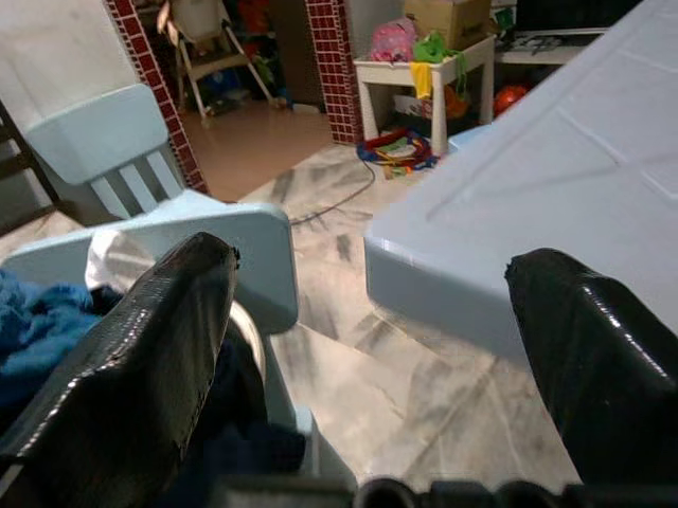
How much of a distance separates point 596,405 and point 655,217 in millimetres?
178

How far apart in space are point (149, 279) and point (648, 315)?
0.082 meters

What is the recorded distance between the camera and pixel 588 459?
0.074m

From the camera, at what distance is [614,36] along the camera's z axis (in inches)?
18.11

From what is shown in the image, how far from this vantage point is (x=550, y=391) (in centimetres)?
8.5

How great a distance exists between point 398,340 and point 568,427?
110.3 centimetres

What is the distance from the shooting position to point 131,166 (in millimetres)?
1350

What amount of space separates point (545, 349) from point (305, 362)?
1105 mm

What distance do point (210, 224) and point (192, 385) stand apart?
0.447 meters

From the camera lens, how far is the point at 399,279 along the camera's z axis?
0.211 metres

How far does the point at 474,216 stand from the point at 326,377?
3.098 feet

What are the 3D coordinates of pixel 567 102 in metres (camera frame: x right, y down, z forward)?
(0.176, -0.114, 0.331)

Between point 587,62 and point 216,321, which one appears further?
point 587,62

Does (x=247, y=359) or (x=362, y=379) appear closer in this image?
(x=247, y=359)

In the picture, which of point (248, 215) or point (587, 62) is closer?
point (587, 62)

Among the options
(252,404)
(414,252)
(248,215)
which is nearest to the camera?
(414,252)

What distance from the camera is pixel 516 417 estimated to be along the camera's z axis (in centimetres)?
93.0

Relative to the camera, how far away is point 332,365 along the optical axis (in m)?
1.126

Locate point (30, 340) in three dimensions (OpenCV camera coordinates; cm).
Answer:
(-22.2, 6.5, 31.0)

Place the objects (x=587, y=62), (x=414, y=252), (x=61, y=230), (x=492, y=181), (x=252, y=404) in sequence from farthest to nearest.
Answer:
(x=61, y=230), (x=587, y=62), (x=252, y=404), (x=492, y=181), (x=414, y=252)

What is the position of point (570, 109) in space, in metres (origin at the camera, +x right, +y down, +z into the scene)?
(0.172, -0.105, 0.319)

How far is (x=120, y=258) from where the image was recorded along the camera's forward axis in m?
0.453

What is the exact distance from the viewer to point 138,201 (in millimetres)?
1381
